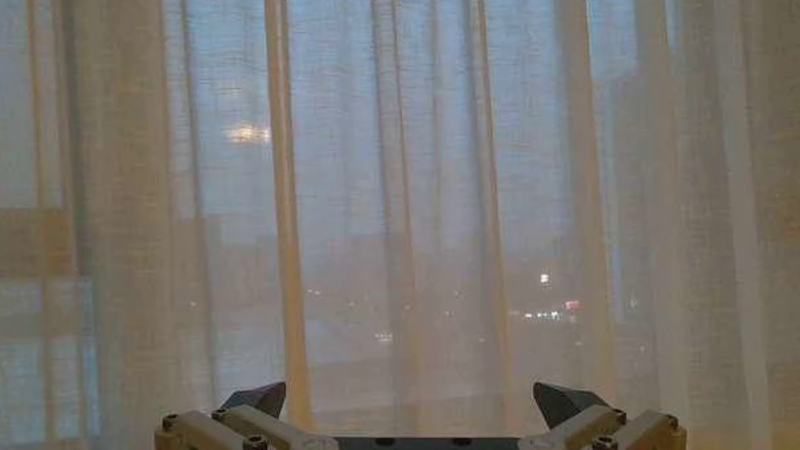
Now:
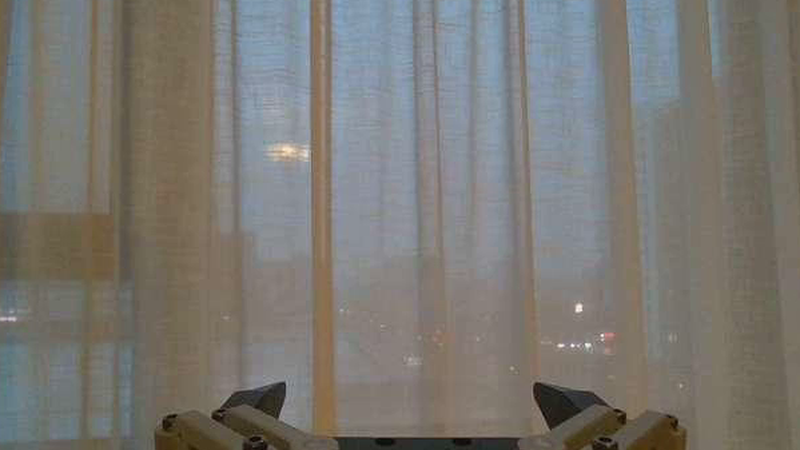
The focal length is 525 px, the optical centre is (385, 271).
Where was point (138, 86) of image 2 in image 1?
[85, 71]
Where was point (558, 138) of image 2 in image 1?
[520, 114]
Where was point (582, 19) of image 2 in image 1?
out of view
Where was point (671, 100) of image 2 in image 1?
[628, 74]
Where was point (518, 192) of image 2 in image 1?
[483, 170]
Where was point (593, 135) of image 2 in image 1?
[554, 110]
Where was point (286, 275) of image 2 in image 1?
[252, 263]
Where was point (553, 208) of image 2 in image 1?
[517, 185]
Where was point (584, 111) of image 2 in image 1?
[544, 86]
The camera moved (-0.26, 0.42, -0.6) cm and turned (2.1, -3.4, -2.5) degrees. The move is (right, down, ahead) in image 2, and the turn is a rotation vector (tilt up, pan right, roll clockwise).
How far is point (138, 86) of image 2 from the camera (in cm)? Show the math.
Match in image 1: (85, 71)
Lens distortion: small
Corrected for the turn = (85, 71) rotated by (-2.1, 3.4, 2.5) degrees = (137, 87)
Parallax in x = 137 - 138 = -1 px, too small to triangulate
Estimated depth ≈ 131.7 cm
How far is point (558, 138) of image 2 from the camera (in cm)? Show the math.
Match in image 1: (520, 114)
Lens distortion: small
Corrected for the turn = (520, 114) rotated by (-2.1, 3.4, 2.5) degrees = (559, 139)
Parallax in x = 559 - 558 = 1 px, too small to triangulate
Estimated depth ≈ 139.6 cm
